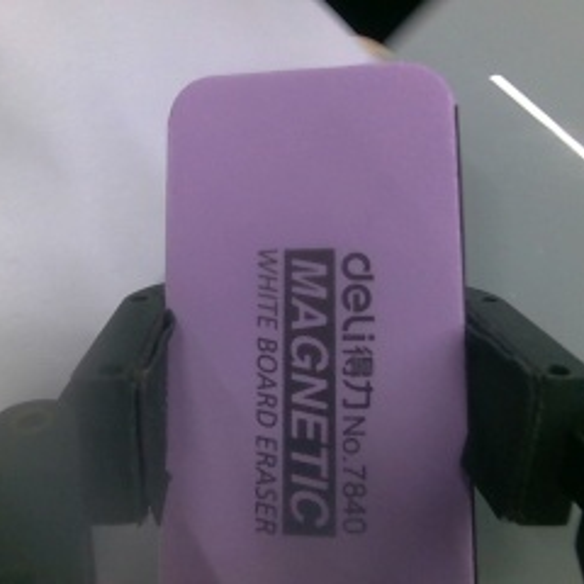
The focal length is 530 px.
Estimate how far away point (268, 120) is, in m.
0.081
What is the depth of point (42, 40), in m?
0.251
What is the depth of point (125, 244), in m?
0.192
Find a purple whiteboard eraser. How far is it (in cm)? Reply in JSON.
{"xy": [319, 495], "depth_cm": 7.2}
